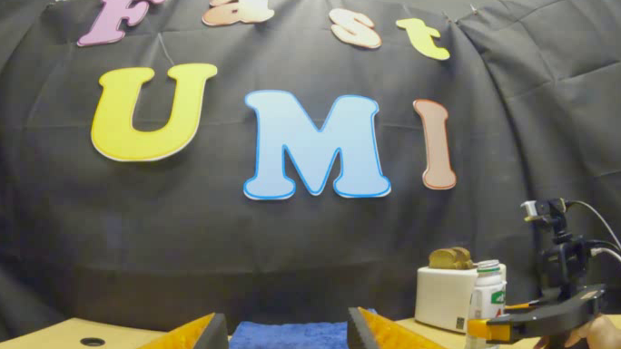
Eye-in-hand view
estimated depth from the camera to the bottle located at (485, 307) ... 13.5 in
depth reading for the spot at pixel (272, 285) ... 24.6 in
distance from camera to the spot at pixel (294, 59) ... 32.2 in
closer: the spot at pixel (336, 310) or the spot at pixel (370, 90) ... the spot at pixel (336, 310)
